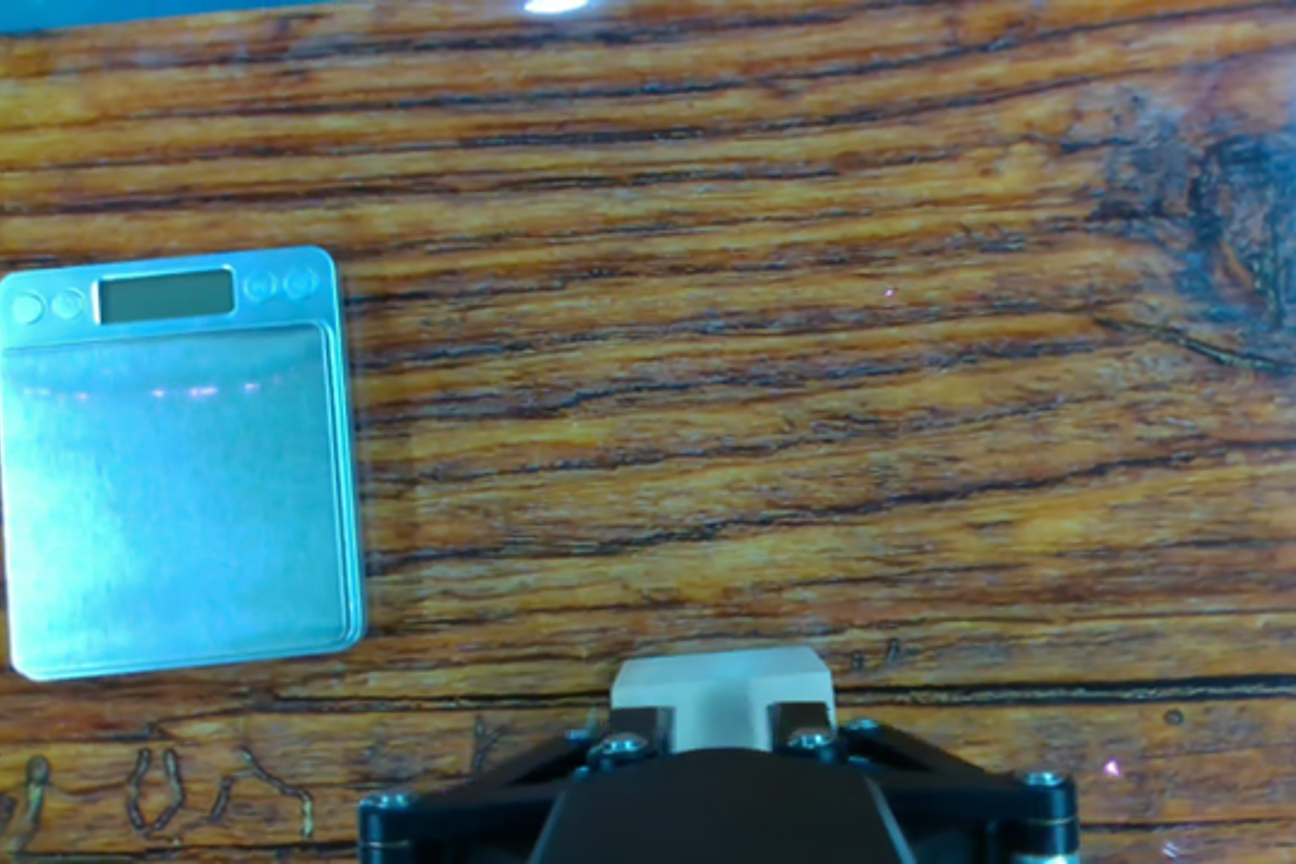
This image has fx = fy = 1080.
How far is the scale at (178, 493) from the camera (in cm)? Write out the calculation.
Real span ~ 12.6 cm
Opposite edges: (158, 259), (191, 665)
Span in pixels = sqrt((191 - 158)**2 + (665 - 259)**2) = 407 px
Depth = focal length * real span / span in pixels = 1080 * 12.6 / 407 = 33.4 cm
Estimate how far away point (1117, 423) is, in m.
0.354
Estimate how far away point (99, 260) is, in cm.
34.9
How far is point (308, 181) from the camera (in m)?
0.352
